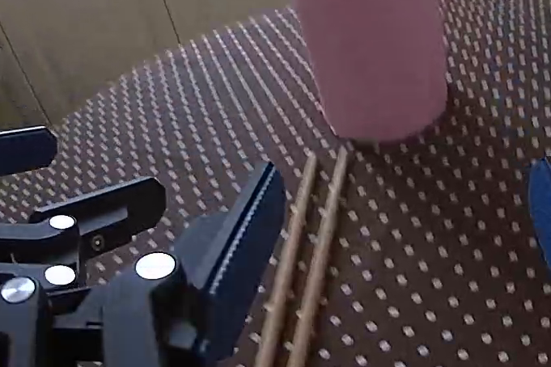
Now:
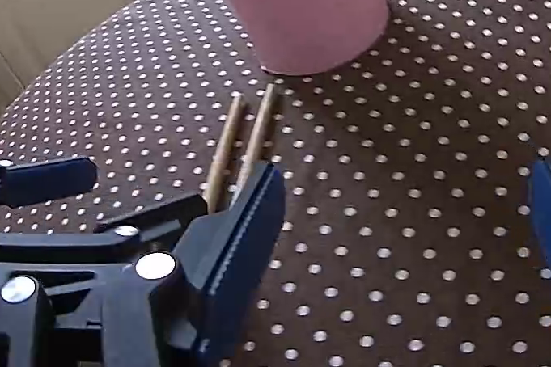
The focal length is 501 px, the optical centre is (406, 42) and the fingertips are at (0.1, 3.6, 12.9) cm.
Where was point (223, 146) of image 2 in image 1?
[301, 200]
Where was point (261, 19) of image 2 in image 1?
[341, 92]
